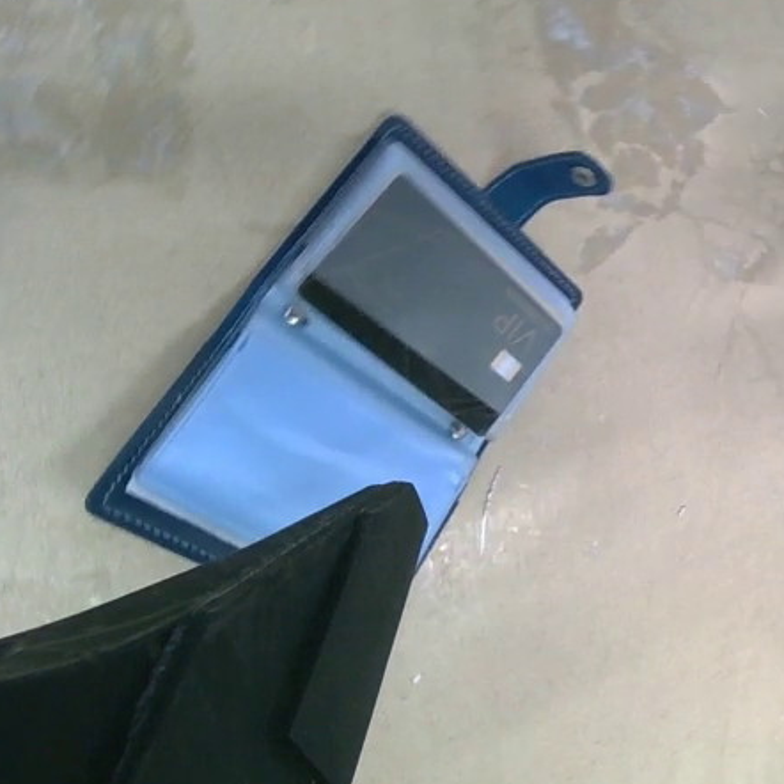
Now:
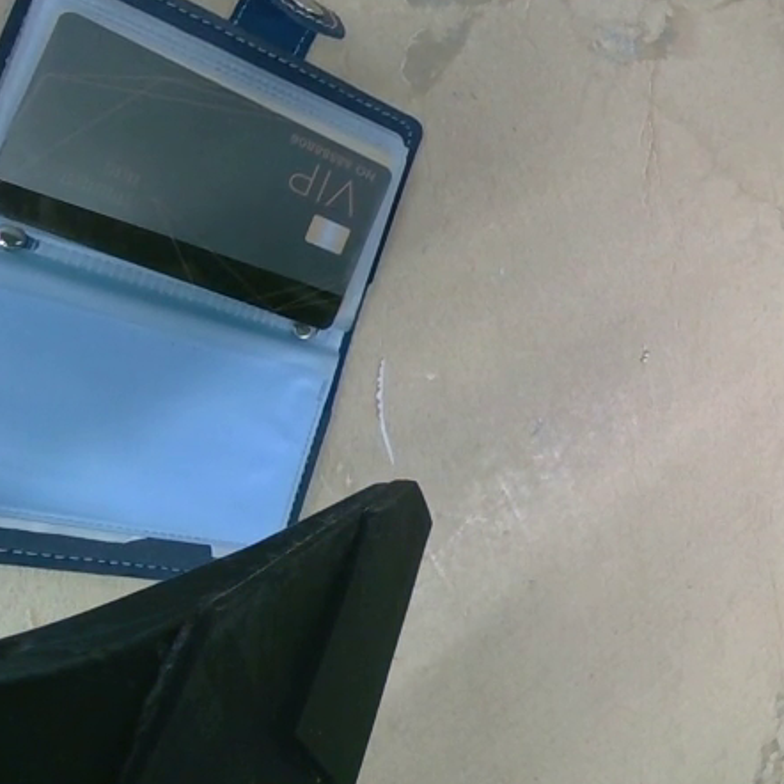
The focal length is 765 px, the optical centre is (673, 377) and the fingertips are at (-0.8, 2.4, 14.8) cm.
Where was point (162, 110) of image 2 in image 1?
[434, 252]
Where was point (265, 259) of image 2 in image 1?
[459, 375]
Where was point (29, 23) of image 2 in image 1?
[369, 173]
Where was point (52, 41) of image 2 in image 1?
[386, 191]
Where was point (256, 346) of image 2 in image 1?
[425, 437]
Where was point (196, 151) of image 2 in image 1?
[443, 285]
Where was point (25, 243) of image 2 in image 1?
[302, 321]
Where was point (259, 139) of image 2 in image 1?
[486, 286]
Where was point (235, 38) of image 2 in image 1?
[485, 206]
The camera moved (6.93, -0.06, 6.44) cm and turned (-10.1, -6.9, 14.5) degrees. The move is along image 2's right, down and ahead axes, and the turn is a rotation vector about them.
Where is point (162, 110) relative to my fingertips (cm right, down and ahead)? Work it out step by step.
Match in image 1: (434, 252)
Lens distortion: small
Without the rotation = (434, 252) rotated by (10.1, 6.9, -14.5) degrees = (484, 170)
Shift in x = 484 - 162 = 322 px
Pixels from centre = 484 - 673 = -189 px
Depth = (focal length * move right - pixels from centre * move ahead) / shift = (765 * 6.93 - (-189) * 6.44) / 322 = (5301.45 - (-1217.16)) / 322 = 6518.61 / 322 = 20.2 cm
Right of the camera: about -13.7 cm
Down from the camera: about -7.1 cm
Offset = (right, down, depth) - fingertips = (-13.7, -7.1, 20.2) - (-0.8, 2.4, 14.8) = (-12.9, -9.5, 5.4) cm
If I closed now, would that point be between the fingertips? no
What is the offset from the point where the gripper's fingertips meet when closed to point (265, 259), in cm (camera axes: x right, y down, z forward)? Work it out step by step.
Match in image 1: (459, 375)
Lens distortion: small
Without the rotation = (459, 375) rotated by (10.1, 6.9, -14.5) degrees = (542, 284)
Shift in x = 542 - 265 = 277 px
Pixels from centre = 542 - 673 = -131 px
Depth = (focal length * move right - pixels from centre * move ahead) / shift = (765 * 6.93 - (-131) * 6.44) / 277 = (5301.45 - (-843.64)) / 277 = 6145.09 / 277 = 22.2 cm
Right of the camera: about -12.0 cm
Down from the camera: about -3.4 cm
Offset = (right, down, depth) - fingertips = (-12.0, -3.4, 22.2) - (-0.8, 2.4, 14.8) = (-11.2, -5.8, 7.4) cm
If I closed now, would that point be between the fingertips? no
